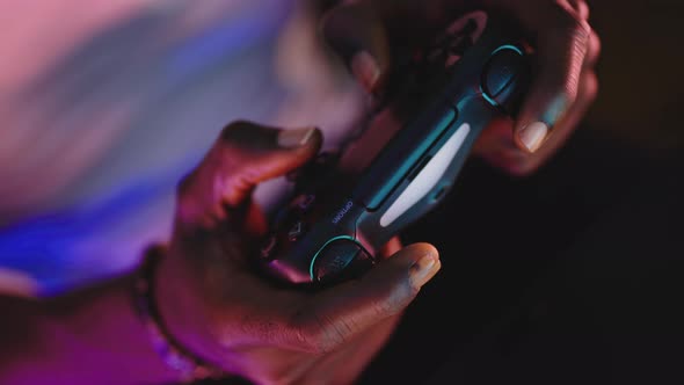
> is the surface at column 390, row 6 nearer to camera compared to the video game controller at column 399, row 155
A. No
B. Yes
A.
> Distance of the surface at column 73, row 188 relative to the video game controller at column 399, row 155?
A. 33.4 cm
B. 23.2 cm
B.
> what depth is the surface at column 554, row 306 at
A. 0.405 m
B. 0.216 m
A.
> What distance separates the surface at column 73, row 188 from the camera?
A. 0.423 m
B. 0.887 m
A.
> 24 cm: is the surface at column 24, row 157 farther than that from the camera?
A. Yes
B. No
A.
